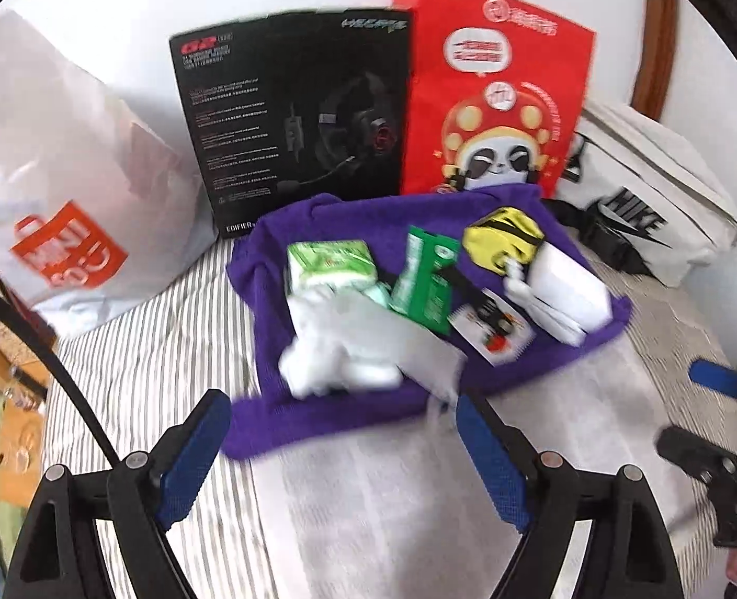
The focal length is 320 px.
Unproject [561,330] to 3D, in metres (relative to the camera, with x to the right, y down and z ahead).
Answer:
(0.163, 0.025, 0.235)

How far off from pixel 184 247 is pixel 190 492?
0.287m

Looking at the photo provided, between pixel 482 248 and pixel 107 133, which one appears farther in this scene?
pixel 482 248

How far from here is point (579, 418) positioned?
0.722 feet

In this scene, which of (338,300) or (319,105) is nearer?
(338,300)

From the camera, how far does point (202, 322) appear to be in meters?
0.272

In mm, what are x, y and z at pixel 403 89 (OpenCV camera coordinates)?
(36, -199, 257)

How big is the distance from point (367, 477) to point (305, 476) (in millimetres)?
43

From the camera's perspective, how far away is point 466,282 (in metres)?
0.299

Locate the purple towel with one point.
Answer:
[532,352]

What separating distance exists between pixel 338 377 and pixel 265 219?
186 millimetres

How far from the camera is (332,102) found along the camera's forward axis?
0.253m

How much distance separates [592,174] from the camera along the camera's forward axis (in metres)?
0.330

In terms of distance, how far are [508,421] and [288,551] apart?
187 mm

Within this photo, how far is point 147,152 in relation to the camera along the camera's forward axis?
211 mm

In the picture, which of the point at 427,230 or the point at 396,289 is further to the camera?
the point at 427,230

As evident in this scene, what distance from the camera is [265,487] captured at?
0.613 feet

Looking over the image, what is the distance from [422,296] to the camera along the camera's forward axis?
27.8 cm
